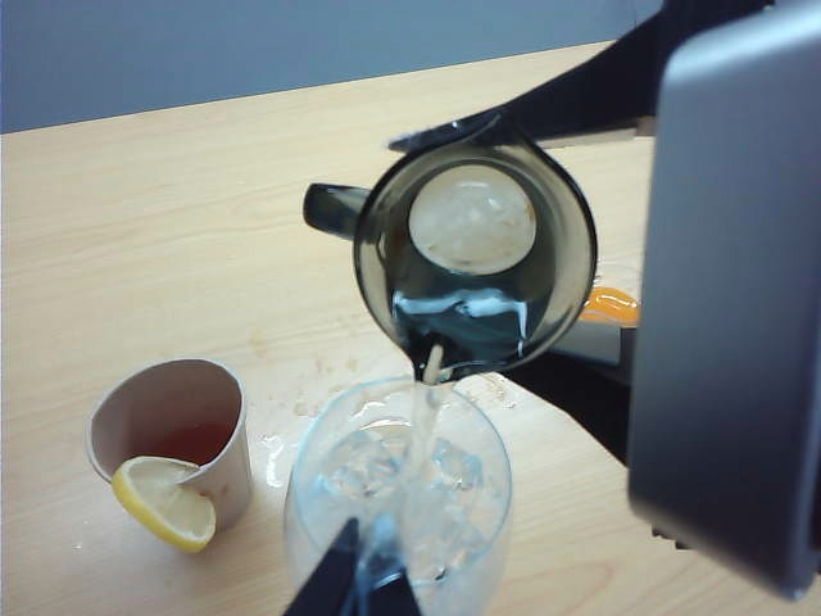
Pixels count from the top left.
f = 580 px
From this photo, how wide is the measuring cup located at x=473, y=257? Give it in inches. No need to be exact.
~2 inches
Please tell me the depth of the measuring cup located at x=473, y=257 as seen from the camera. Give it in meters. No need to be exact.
~0.16 meters
